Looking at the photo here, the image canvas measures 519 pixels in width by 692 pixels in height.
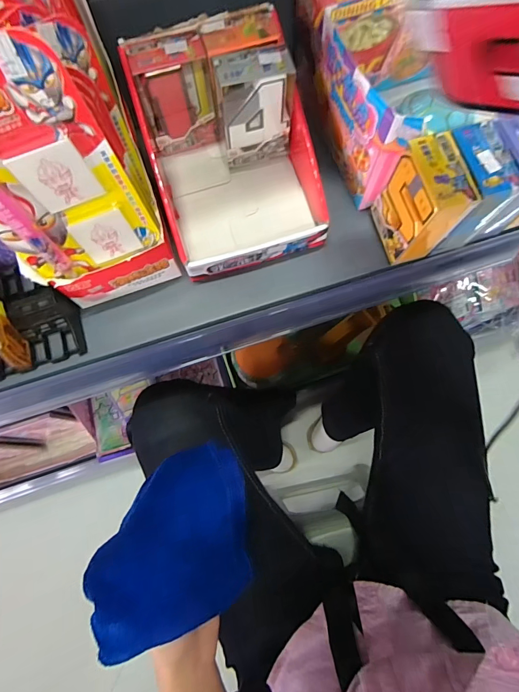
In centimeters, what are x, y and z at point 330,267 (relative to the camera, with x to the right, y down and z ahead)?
(9.2, -10.3, 47.8)

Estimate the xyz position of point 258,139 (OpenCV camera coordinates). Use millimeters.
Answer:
(-1, -228, 406)

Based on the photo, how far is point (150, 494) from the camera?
0.412 m

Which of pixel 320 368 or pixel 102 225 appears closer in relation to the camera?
pixel 102 225

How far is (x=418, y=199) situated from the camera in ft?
1.076

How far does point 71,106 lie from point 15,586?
6.695 feet

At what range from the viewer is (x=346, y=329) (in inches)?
32.27

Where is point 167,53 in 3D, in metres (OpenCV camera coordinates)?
(-0.087, -0.279, 0.350)

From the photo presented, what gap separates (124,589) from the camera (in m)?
0.325

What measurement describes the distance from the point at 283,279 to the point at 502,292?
58.4 cm

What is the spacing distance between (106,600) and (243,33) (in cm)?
52.9

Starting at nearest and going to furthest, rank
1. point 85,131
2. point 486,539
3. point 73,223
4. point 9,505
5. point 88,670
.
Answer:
1. point 85,131
2. point 73,223
3. point 486,539
4. point 9,505
5. point 88,670

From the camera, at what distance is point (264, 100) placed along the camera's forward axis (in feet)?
1.189

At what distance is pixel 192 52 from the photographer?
1.157 ft

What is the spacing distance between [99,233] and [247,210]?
0.582 feet

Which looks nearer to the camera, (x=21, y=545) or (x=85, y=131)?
(x=85, y=131)

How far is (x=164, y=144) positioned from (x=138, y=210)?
6.31 inches

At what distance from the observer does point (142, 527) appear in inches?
15.03

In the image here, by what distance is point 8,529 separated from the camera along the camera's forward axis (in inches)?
61.45

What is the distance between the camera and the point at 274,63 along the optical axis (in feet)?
1.128

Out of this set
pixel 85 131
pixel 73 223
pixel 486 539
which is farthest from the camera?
pixel 486 539

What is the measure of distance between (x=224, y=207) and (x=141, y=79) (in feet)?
0.465
